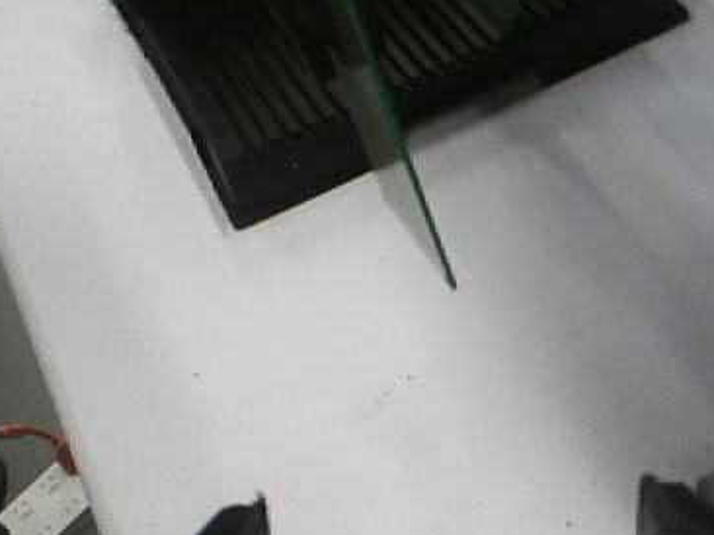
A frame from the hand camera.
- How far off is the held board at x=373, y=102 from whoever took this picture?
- Approximately 0.199 m
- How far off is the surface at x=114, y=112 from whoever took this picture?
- Approximately 0.533 m
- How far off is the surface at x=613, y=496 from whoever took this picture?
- Approximately 0.370 m
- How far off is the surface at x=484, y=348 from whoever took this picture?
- Approximately 0.417 m
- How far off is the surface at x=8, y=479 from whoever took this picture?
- Approximately 1.300 m
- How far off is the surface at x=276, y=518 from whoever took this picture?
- Approximately 0.388 m
